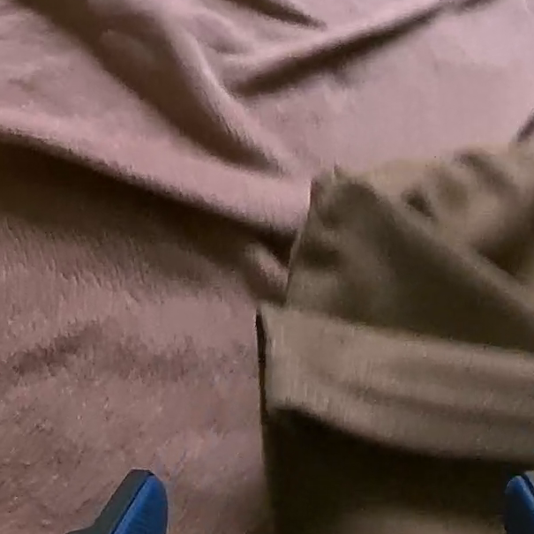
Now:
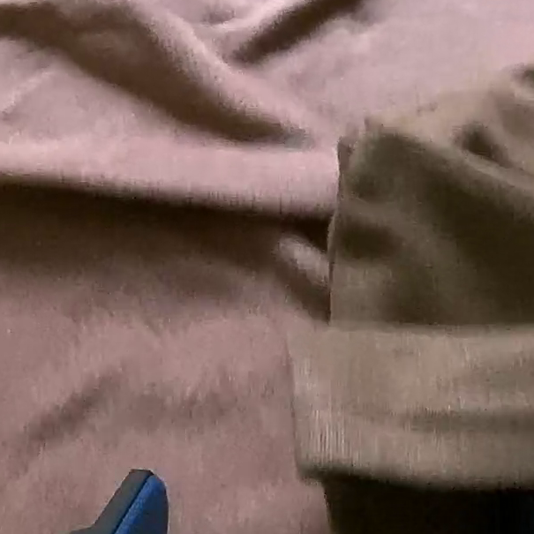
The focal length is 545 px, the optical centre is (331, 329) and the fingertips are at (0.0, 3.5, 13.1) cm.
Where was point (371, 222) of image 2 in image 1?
[330, 243]
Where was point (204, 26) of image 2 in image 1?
[213, 53]
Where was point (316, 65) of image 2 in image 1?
[298, 112]
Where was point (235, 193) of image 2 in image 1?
[222, 202]
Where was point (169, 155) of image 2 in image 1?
[170, 158]
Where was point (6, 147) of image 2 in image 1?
[22, 113]
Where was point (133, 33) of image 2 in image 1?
[153, 43]
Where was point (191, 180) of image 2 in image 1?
[188, 183]
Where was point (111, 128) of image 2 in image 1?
[120, 121]
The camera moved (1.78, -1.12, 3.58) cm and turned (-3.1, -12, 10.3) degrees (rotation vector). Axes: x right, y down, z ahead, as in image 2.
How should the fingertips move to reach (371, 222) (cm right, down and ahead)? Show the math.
Match in image 1: (330, 243)
Lens distortion: small
Corrected for the turn = (330, 243) rotated by (3.1, 12, -10.3) degrees = (427, 202)
Parallax in x = 427 - 371 = 56 px
Pixels from centre = 427 - 331 = 96 px
Depth = (focal length * move right - pixels from centre * move ahead) / parallax = (545 * 1.78 - 96 * 3.58) / 56 = (970.1 - 343.68) / 56 = 626.42 / 56 = 11.2 cm
Right of the camera = (x - centre x) * depth / focal length = (371 - 331) * 11.2 / 545 = 0.8 cm
Down from the camera = (y - centre y) * depth / focal length = (222 - 329) * 11.2 / 545 = -2.2 cm
From the fingertips = (right, down, depth) - fingertips = (0.8, -2.2, 11.2) - (0.0, 3.5, 13.1) = (0.8, -5.7, -1.9) cm
Between the fingers? no
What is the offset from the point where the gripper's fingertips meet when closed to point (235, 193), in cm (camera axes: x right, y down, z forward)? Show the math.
Match in image 1: (222, 202)
Lens distortion: small
Corrected for the turn = (222, 202) rotated by (3.1, 12, -10.3) degrees = (313, 185)
Parallax in x = 313 - 235 = 78 px
Pixels from centre = 313 - 331 = -18 px
Depth = (focal length * move right - pixels from centre * move ahead) / parallax = (545 * 1.78 - (-18) * 3.58) / 78 = (970.1 - (-64.44)) / 78 = 1034.54 / 78 = 13.3 cm
Right of the camera = (x - centre x) * depth / focal length = (235 - 331) * 13.3 / 545 = -2.3 cm
Down from the camera = (y - centre y) * depth / focal length = (193 - 329) * 13.3 / 545 = -3.3 cm
From the fingertips = (right, down, depth) - fingertips = (-2.3, -3.3, 13.3) - (0.0, 3.5, 13.1) = (-2.3, -6.8, 0.2) cm
Between the fingers? no
